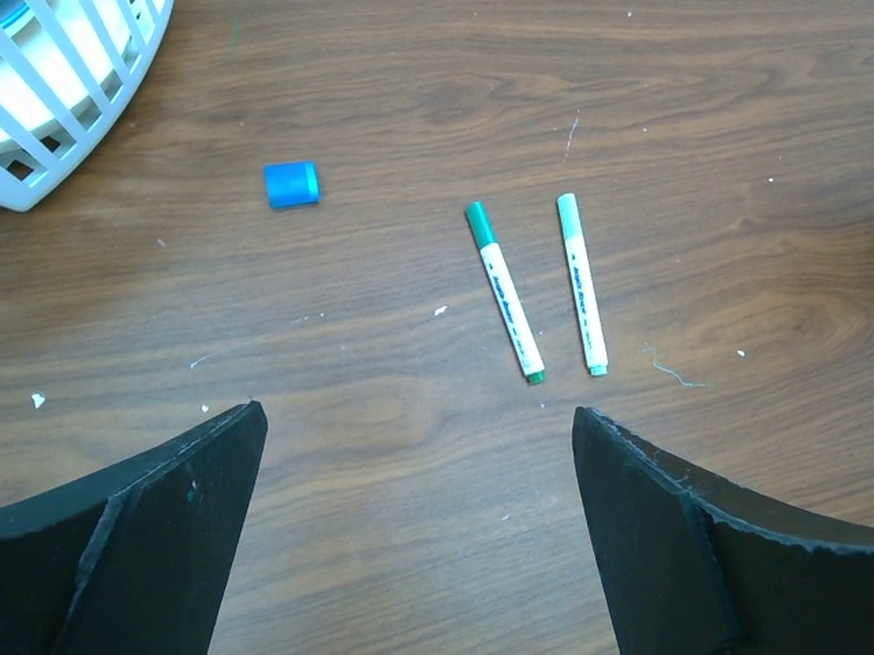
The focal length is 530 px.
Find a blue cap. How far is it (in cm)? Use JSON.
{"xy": [292, 183], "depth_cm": 32.1}
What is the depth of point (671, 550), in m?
0.086
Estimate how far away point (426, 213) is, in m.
0.348
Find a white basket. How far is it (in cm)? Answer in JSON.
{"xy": [77, 57], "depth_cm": 25.6}
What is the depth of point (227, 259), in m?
0.321
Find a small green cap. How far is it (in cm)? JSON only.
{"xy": [478, 219], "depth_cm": 34.4}
